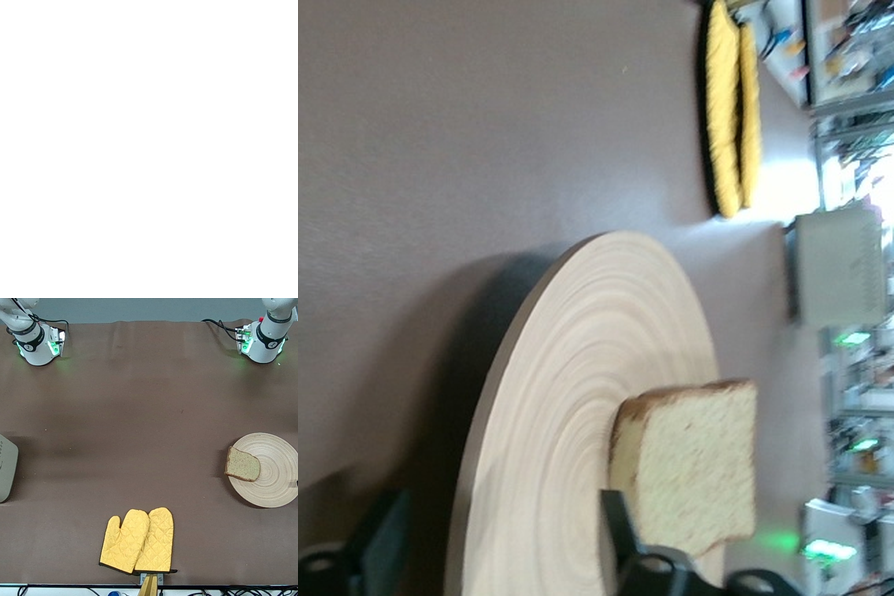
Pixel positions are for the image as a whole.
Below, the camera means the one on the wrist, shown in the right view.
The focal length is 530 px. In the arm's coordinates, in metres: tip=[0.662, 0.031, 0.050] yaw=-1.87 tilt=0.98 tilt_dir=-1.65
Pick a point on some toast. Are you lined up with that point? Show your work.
Toast: at (689, 459)
Spot straight below the gripper: (474, 530)
Error right in the image ≈ 0.207 m
Error up in the image ≈ -0.004 m
Image right, in the arm's axes = (cos(yaw), sin(yaw)) = (cos(-1.87), sin(-1.87)) = (-0.295, -0.956)
Image up, in the arm's axes = (-sin(yaw), cos(yaw)) = (0.956, -0.295)
Move = error right · image right + error up · image up = 0.207 · (-0.295, -0.956) + (-0.004) · (0.956, -0.295) = (-0.065, -0.197) m
New position = tip + move = (0.662, 0.031) + (-0.065, -0.197) = (0.597, -0.166) m
Distance to move = √((-0.065)² + (-0.197)²) = 0.207 m
Lined up (within 0.02 m)? 0.207 ≥ 0.02, so no
